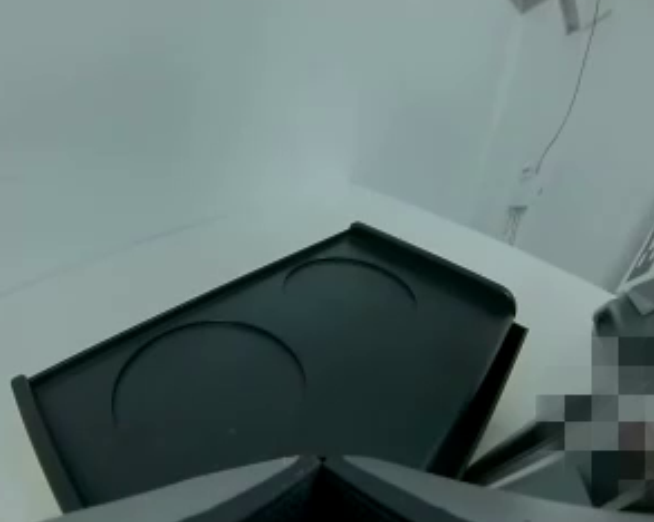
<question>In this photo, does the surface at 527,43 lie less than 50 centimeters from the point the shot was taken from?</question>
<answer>No</answer>
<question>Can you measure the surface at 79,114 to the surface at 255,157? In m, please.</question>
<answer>Straight line: 0.231 meters.</answer>
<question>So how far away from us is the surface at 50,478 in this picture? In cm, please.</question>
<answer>7.3 centimeters.</answer>
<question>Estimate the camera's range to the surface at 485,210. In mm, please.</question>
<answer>It's 1492 millimeters away.</answer>
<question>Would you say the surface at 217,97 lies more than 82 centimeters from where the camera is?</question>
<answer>No</answer>
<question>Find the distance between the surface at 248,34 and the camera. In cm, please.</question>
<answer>It's roughly 36.1 centimeters from the lens.</answer>
